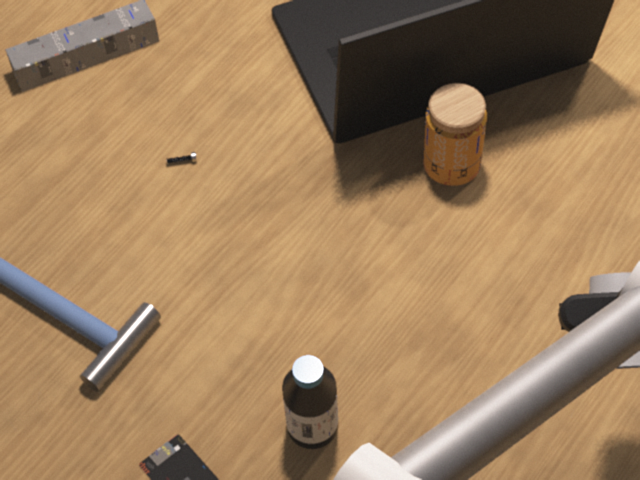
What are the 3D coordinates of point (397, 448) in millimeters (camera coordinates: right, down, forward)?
(82, 222, 1413)

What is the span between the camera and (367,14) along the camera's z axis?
1.73 m

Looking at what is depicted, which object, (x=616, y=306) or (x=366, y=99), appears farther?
(x=366, y=99)

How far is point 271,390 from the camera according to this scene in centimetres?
145.4

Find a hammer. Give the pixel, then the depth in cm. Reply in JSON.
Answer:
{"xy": [85, 324], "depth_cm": 147.8}

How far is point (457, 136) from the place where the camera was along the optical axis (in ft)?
4.95

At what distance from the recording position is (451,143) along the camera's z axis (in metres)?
1.52

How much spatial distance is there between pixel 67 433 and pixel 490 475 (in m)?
0.45

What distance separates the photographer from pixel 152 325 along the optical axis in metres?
1.49

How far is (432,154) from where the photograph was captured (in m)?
1.55

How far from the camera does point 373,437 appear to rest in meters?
1.42

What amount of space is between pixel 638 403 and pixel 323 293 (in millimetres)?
368

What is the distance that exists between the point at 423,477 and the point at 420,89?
2.667 ft

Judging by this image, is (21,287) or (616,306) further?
(21,287)

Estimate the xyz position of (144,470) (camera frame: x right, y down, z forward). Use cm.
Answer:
(-18.6, 24.4, 140.7)

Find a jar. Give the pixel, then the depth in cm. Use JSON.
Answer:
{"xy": [454, 134], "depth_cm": 150.9}

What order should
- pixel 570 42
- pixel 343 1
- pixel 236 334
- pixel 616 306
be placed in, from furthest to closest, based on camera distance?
pixel 343 1 → pixel 570 42 → pixel 236 334 → pixel 616 306

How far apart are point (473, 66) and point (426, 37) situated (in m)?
0.12

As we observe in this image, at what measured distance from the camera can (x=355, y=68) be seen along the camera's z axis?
4.867 feet
